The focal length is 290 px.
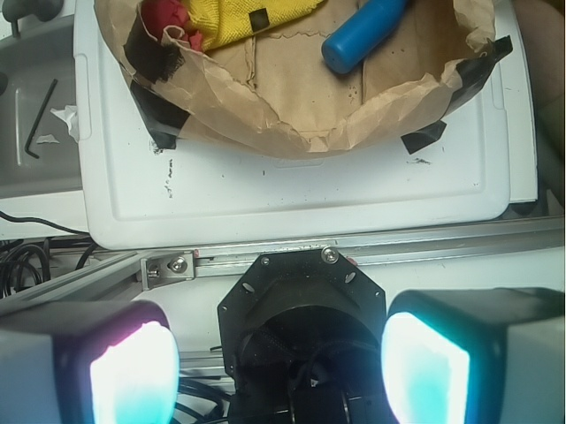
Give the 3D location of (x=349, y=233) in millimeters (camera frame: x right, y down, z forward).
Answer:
(71, 16, 257)

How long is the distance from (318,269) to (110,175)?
0.20 m

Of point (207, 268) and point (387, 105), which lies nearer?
point (387, 105)

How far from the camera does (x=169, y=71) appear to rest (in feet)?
0.46

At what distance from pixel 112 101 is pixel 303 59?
17.4cm

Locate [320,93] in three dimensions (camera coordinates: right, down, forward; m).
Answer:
(0.047, -0.111, 0.261)

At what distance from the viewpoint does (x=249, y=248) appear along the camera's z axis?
10.11 inches

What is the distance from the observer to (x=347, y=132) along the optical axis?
138 mm

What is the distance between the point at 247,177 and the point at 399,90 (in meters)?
0.14

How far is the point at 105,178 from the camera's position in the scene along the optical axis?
252 mm

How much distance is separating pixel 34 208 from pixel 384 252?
335 mm

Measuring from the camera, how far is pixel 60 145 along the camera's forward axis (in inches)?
12.05

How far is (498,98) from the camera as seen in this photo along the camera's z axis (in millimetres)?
249

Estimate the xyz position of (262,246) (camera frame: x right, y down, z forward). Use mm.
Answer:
(-6, 26, 257)

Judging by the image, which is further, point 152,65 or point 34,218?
point 34,218

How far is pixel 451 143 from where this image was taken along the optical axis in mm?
249

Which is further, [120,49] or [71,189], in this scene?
[71,189]

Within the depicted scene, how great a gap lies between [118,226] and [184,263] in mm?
69

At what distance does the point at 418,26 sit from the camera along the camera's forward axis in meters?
0.25

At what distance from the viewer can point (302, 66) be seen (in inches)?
10.28

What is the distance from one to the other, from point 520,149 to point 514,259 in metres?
0.10
